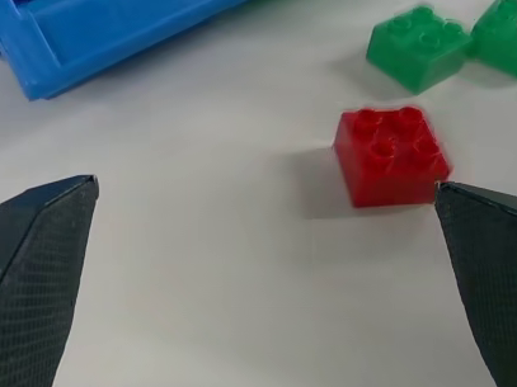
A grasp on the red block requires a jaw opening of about 3.9 cm.
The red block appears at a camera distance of 17.5 cm.
